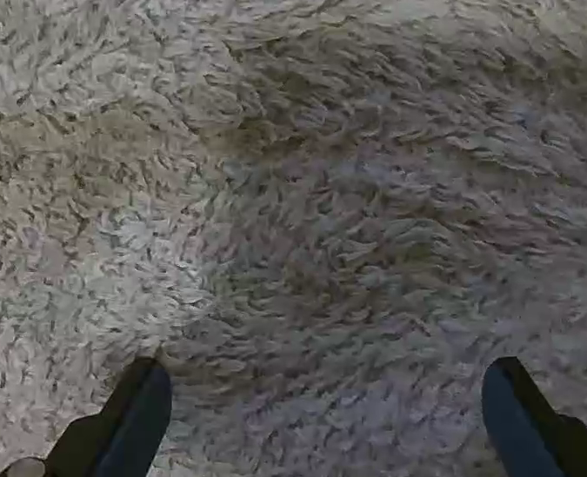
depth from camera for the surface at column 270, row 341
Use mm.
It's roughly 147 mm from the lens.
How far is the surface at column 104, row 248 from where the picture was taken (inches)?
Approximately 6.0 in.
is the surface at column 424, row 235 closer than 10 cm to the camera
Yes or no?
No.
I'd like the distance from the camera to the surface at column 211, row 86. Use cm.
Roughly 15.4 cm.
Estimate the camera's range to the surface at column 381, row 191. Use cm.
14.6 cm, roughly.
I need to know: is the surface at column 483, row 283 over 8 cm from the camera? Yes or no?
Yes.
